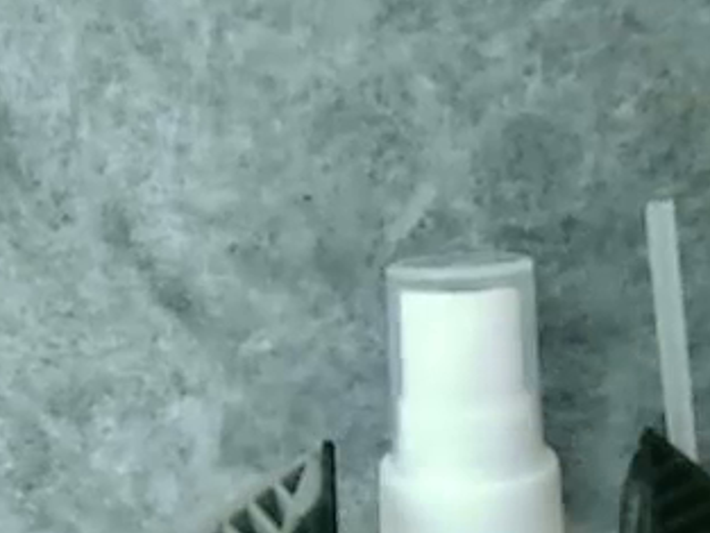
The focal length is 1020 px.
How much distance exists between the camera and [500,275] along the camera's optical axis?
12.1 cm

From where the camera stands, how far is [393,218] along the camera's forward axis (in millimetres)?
134

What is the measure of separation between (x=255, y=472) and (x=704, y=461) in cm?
6.2

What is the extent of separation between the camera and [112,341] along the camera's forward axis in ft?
0.46

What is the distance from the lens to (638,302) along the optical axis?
133mm

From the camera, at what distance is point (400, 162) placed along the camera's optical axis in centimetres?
13.3

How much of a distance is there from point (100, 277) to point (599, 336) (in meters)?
0.07

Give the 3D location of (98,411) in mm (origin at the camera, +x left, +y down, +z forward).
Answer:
(34, 20, 141)

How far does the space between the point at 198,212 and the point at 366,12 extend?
3.3 centimetres

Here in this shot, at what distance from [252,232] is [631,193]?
0.05 metres

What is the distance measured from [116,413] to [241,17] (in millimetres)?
54

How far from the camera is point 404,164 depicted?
133 millimetres

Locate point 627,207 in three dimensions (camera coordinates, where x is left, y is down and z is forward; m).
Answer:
(-0.035, -0.008, 0.132)

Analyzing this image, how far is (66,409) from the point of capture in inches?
5.54

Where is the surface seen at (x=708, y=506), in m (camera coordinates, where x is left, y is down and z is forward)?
(-0.040, 0.027, 0.111)

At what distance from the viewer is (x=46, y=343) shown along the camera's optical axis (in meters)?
0.14

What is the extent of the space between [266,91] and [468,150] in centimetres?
2.6

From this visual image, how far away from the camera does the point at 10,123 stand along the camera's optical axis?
0.446 ft
